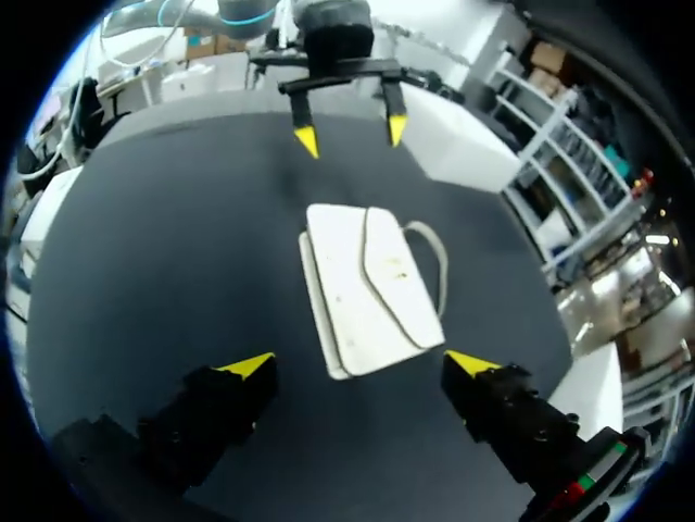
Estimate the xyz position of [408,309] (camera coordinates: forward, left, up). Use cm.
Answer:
(24.3, -5.4, -4.2)

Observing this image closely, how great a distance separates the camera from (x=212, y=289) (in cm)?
23.5

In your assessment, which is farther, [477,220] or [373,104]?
[373,104]

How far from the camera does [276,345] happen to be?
233mm

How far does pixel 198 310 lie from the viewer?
0.713ft

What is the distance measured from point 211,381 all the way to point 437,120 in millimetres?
586

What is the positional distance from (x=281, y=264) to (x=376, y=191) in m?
0.231

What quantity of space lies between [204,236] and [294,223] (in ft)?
0.438

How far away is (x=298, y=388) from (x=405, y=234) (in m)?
0.286

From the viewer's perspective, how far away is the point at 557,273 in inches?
65.14

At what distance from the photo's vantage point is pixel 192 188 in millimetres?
293

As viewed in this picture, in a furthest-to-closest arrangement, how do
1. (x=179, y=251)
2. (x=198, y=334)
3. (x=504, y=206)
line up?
1. (x=504, y=206)
2. (x=179, y=251)
3. (x=198, y=334)

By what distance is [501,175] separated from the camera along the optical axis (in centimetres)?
54.4

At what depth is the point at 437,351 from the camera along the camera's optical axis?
0.291m

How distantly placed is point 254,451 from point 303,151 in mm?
497

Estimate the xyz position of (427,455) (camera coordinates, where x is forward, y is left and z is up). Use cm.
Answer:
(21.3, -8.7, -23.5)

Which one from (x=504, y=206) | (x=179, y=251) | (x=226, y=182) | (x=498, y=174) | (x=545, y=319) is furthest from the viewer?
(x=504, y=206)

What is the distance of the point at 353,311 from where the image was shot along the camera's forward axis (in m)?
0.222

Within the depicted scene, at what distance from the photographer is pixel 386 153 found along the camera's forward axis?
50.6 centimetres

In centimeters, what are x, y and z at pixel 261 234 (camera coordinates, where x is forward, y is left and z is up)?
(29.4, 13.4, 4.9)

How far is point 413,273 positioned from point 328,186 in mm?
220

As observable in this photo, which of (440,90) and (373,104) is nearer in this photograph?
(373,104)
